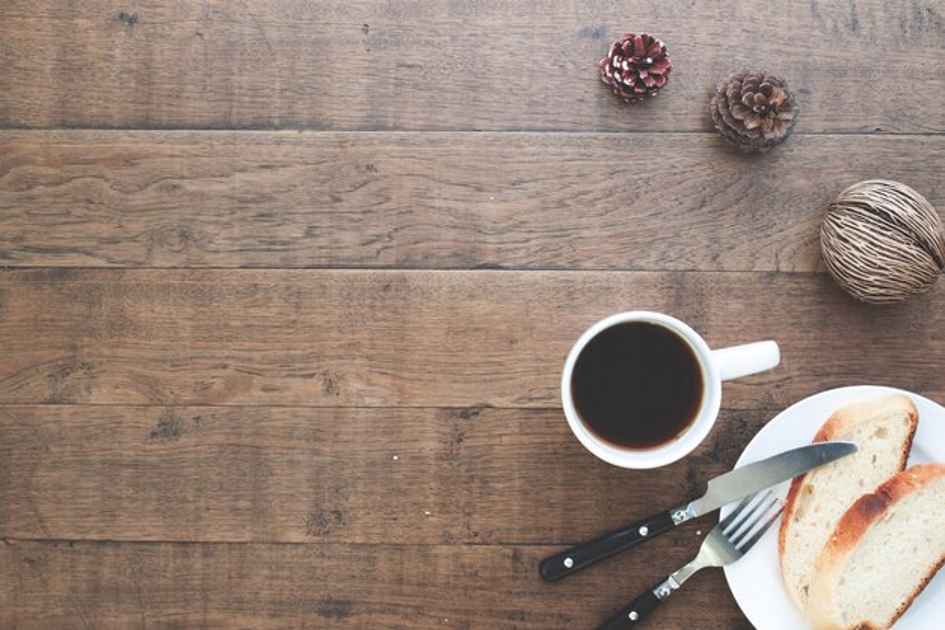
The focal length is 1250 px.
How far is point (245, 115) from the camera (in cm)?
78.3
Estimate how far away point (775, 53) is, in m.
0.780
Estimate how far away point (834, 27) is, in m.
0.780
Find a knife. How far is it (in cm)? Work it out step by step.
Pixel: (699, 505)
Edge pixels: (539, 571), (853, 444)
Span in pixels = √((853 - 539)² + (571 - 444)²) = 339 px
True span ≈ 20.0 cm
Depth = focal length · true span / span in pixels = 1250 · 20.0 / 339 = 73.7 cm
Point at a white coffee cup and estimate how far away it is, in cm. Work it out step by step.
Pixel: (710, 389)
Edge pixels: (571, 429), (776, 346)
Span in pixels = √((776 - 571)² + (429 - 346)²) = 221 px
True span ≈ 12.4 cm
Depth = focal length · true span / span in pixels = 1250 · 12.4 / 221 = 70.1 cm
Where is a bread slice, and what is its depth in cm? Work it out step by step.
Pixel: (841, 481)
Edge pixels: (782, 576), (898, 395)
Span in pixels = √((898 - 782)² + (576 - 395)²) = 215 px
True span ≈ 12.6 cm
Depth = focal length · true span / span in pixels = 1250 · 12.6 / 215 = 73.3 cm
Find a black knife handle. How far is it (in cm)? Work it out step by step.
Pixel: (604, 547)
Edge pixels: (541, 573), (672, 517)
Span in pixels = √((672 - 541)² + (573 - 517)²) = 142 px
True span ≈ 8.6 cm
Depth = focal length · true span / span in pixels = 1250 · 8.6 / 142 = 75.7 cm
